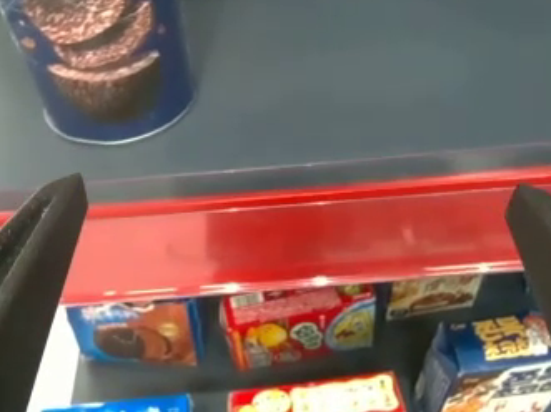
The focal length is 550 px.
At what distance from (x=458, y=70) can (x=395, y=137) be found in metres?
0.054

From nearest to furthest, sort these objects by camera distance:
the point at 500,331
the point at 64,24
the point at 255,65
the point at 64,24 → the point at 255,65 → the point at 500,331

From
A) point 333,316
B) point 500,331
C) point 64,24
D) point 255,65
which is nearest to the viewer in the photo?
point 64,24

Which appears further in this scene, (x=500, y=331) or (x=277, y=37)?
(x=500, y=331)

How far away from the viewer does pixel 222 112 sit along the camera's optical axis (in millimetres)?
228

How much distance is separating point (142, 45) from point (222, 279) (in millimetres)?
91

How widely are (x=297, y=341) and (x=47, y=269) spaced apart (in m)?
0.469

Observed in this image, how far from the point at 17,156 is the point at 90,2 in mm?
73

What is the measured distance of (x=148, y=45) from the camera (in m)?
0.196

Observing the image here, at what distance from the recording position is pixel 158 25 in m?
0.195

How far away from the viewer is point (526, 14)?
0.272 meters

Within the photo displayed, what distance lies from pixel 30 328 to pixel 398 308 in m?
0.526

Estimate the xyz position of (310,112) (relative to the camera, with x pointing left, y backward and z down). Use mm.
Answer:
(-14, -226, -38)

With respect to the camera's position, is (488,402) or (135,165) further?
(488,402)

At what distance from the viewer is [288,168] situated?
0.669 feet

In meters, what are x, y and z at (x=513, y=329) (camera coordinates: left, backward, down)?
(-0.185, -0.427, 0.097)

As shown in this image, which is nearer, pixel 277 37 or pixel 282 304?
pixel 277 37

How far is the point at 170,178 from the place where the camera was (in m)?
0.202

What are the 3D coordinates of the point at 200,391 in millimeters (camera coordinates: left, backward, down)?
(78, -553, 192)

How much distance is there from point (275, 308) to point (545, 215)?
415 millimetres

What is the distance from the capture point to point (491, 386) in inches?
16.91

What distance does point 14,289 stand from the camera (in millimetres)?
88

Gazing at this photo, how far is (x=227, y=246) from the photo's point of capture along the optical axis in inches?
8.08
